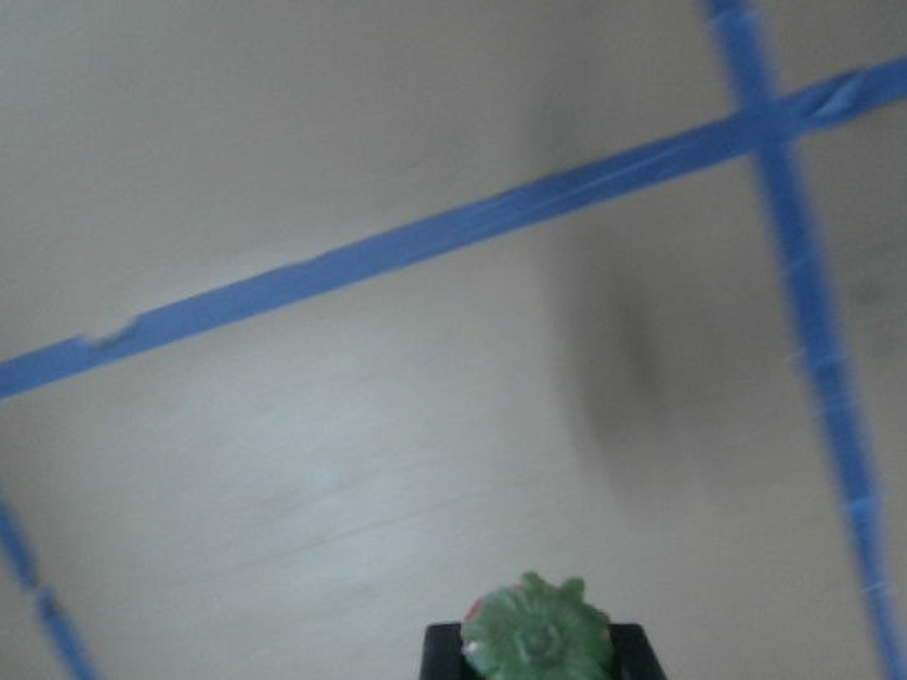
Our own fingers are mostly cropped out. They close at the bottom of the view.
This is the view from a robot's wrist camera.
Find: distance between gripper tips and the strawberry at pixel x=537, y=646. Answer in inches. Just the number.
1.1
